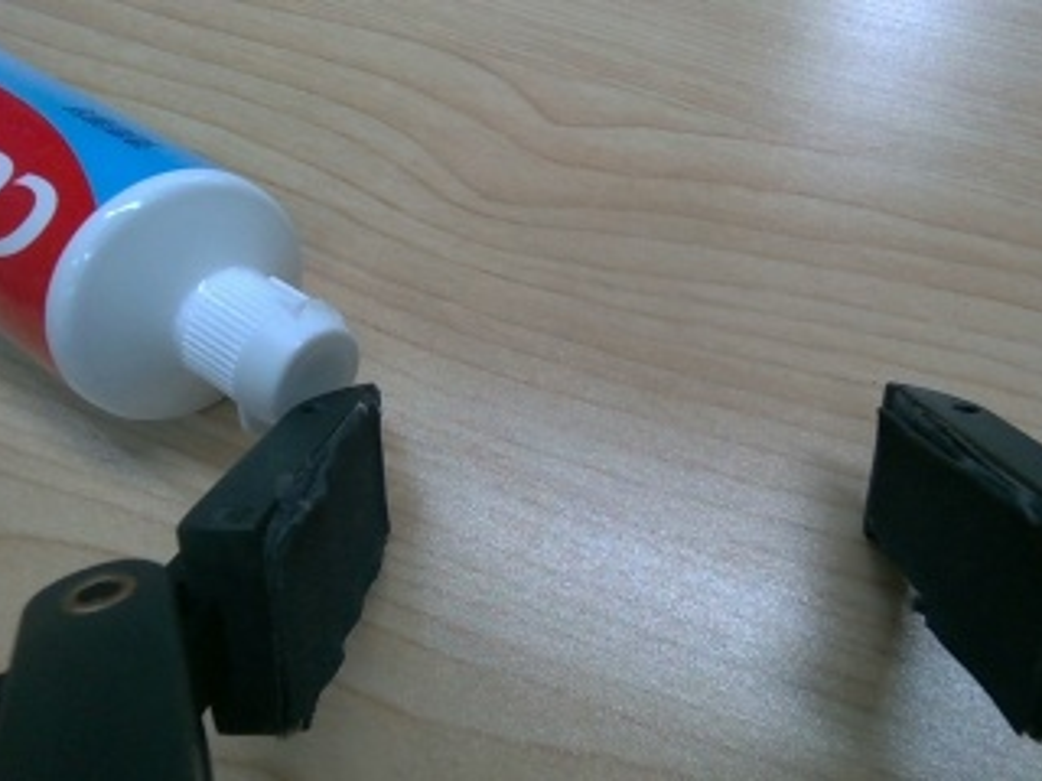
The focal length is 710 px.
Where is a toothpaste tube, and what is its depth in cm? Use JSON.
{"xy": [112, 248], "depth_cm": 8.7}
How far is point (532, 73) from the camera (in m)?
0.16
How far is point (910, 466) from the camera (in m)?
0.08
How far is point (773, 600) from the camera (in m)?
0.10
